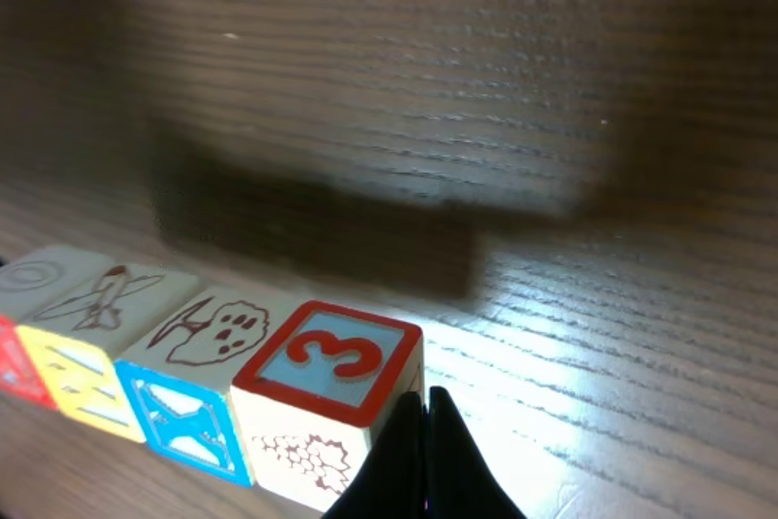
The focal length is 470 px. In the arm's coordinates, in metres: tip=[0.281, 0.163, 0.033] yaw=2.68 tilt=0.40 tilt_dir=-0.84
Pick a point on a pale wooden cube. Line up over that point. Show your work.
Pale wooden cube: pixel (323, 380)
Where the gripper would land: (470, 335)
Error right in the image: about -0.017 m
Error up in the image: about 0.011 m (measured parallel to the ground, though from here the point appears below the landing spot)
Image right, in the arm's axes = (cos(yaw), sin(yaw)) = (cos(2.68), sin(2.68)) = (-0.895, 0.445)
Image up, in the arm's axes = (-sin(yaw), cos(yaw)) = (-0.445, -0.895)
Move = error right * image right + error up * image up = -0.017 * (-0.895, 0.445) + 0.011 * (-0.445, -0.895) = (0.010, -0.017) m
Target = tip + move = (0.281, 0.163) + (0.010, -0.017) = (0.291, 0.146) m
Distance to move = sqrt(0.010^2 + (-0.017)^2) = 0.01972 m
Lined up to begin with (within 0.02 m)? 0.01972 < 0.02, so yes
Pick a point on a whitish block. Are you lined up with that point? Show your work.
Whitish block: pixel (2, 296)
Where the gripper would land: (470, 335)
Error right in the image: about -0.116 m
Error up in the image: about 0.014 m
Image right, in the arm's axes = (cos(yaw), sin(yaw)) = (cos(2.68), sin(2.68)) = (-0.895, 0.445)
Image up, in the arm's axes = (-sin(yaw), cos(yaw)) = (-0.445, -0.895)
Move = error right * image right + error up * image up = -0.116 * (-0.895, 0.445) + 0.014 * (-0.445, -0.895) = (0.098, -0.064) m
Target = tip + move = (0.281, 0.163) + (0.098, -0.064) = (0.379, 0.099) m
Distance to move = sqrt(0.098^2 + (-0.064)^2) = 0.117 m
Lined up (within 0.02 m)? 0.117 >= 0.02, so no
